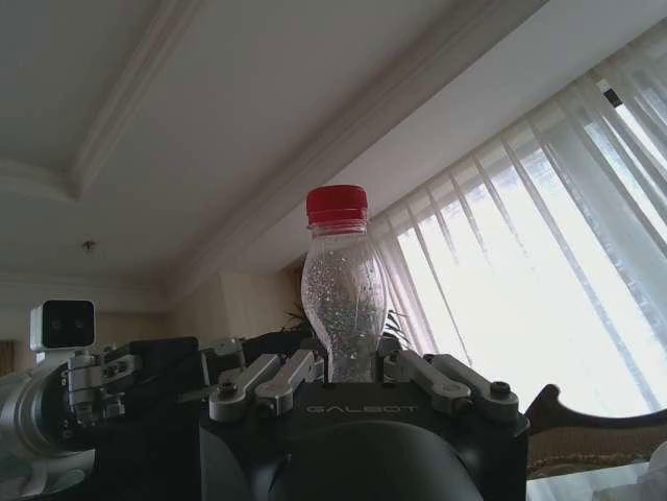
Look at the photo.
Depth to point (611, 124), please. 211.7 centimeters.
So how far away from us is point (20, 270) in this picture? 250.3 centimeters.
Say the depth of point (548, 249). 222.3 centimeters.
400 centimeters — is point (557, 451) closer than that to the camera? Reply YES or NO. YES.
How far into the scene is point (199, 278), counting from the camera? 296.2 centimeters.
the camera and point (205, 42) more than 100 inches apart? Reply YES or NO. NO.
